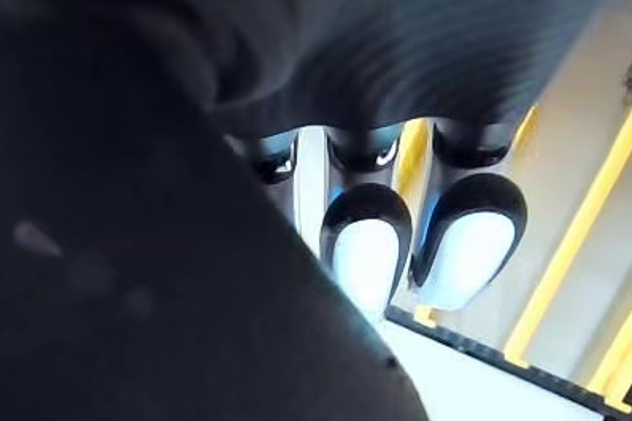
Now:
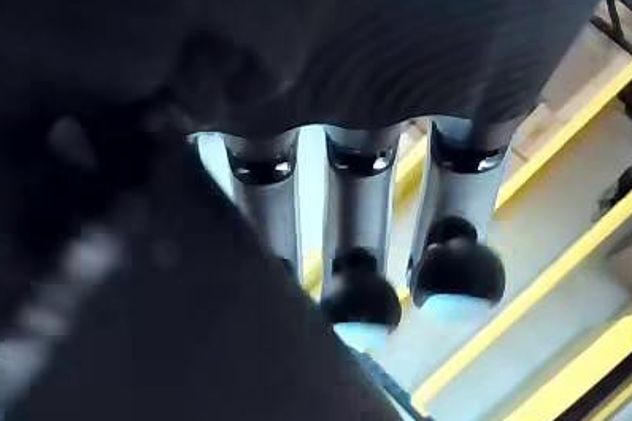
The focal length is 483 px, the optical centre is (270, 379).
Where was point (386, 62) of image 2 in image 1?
on the gripper
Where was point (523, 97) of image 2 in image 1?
on the gripper
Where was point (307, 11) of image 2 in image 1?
moved
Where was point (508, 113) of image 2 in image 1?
on the gripper
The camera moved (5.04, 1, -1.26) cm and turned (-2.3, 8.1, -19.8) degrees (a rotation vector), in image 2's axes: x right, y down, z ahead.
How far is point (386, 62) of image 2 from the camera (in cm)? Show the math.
Match in image 1: it moves with the camera, so can't triangulate
Depth ~ 5.8 cm
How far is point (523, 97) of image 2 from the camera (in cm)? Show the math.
Match in image 1: it moves with the camera, so can't triangulate
Depth ~ 7.2 cm
